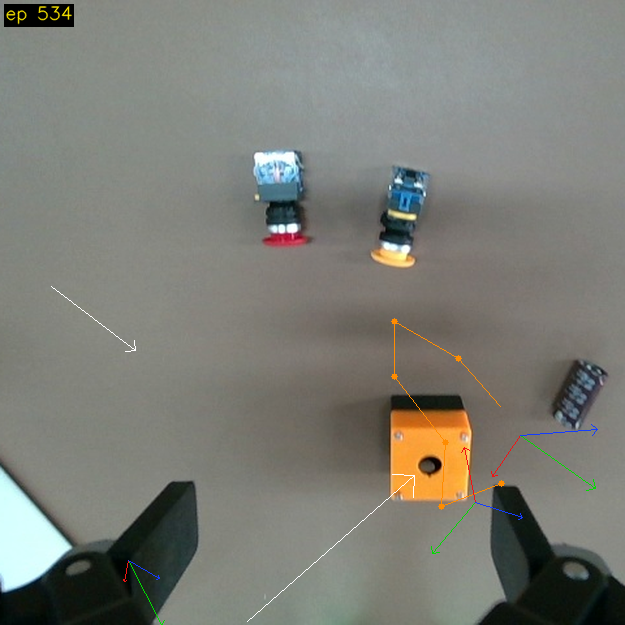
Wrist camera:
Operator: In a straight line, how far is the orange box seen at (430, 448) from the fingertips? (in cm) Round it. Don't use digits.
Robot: Thirty centimetres
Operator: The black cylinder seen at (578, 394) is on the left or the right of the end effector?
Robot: Right
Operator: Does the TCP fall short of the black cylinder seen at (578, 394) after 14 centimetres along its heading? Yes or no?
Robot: Yes
